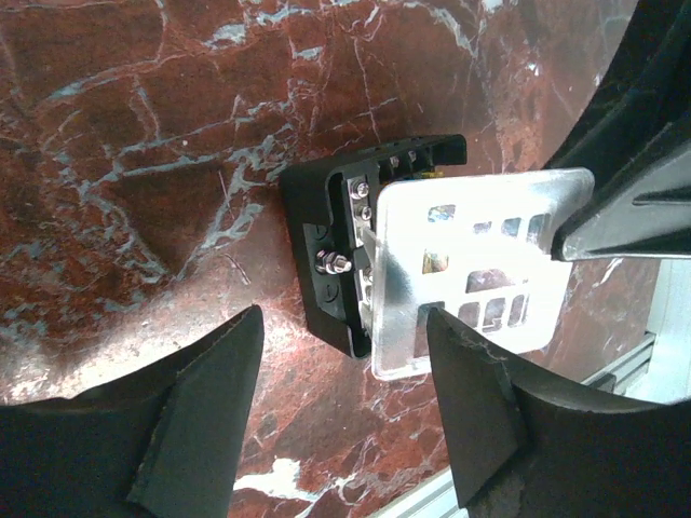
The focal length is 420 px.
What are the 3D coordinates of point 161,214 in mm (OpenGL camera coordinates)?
(-66, 16, -150)

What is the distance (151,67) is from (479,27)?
19.0 centimetres

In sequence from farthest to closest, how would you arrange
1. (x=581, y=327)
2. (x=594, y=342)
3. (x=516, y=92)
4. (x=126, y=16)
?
(x=594, y=342) > (x=581, y=327) > (x=516, y=92) > (x=126, y=16)

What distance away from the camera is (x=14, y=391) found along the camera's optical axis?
132 mm

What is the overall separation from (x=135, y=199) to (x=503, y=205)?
0.420 ft

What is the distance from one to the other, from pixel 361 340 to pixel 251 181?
82 millimetres

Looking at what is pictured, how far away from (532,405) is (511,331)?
117mm

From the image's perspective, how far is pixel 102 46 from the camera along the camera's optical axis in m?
0.128

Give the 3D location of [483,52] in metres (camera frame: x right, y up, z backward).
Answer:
(0.081, 0.124, -0.249)

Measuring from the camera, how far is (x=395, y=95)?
0.211 meters

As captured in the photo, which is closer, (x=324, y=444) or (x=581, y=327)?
(x=324, y=444)

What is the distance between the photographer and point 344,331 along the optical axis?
0.180m

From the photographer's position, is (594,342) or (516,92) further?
(594,342)

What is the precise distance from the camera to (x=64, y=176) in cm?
12.9

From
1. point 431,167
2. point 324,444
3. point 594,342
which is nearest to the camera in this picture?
point 431,167

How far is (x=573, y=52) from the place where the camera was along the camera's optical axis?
32.0cm

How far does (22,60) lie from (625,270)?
1.925 feet

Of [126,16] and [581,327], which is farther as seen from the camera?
[581,327]

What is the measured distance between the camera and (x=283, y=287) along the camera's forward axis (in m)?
0.191

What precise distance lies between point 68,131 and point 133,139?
0.72 inches

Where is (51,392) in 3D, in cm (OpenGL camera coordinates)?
(-9.8, -4.4, -13.8)

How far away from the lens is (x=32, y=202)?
0.411 feet

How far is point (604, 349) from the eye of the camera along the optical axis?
52.3 cm
